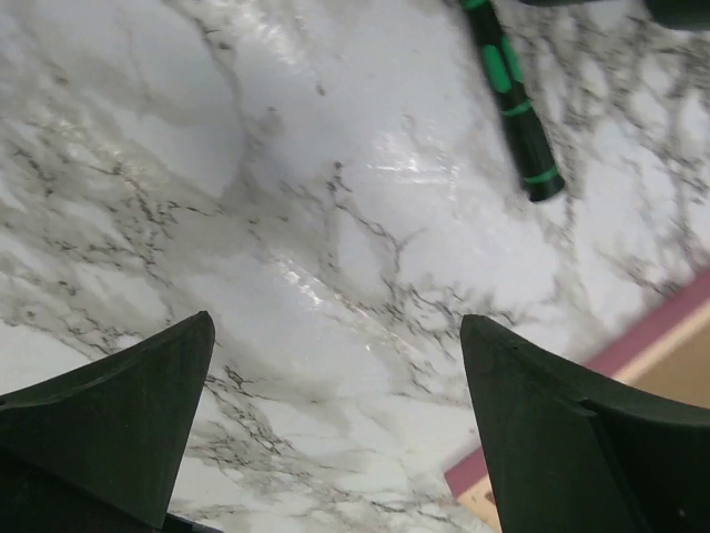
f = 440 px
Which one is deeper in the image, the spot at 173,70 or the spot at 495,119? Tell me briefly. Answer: Probably the spot at 495,119.
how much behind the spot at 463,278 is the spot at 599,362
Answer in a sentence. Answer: The gap is 4.6 centimetres.
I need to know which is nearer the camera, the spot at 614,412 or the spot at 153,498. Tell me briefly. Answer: The spot at 614,412, I think.
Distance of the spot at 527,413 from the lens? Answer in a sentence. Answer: It's 9.4 centimetres away.
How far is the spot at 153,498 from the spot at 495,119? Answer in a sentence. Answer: It's about 20.1 centimetres.
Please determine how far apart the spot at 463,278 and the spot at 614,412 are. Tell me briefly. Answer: Somewhere around 17.6 centimetres.
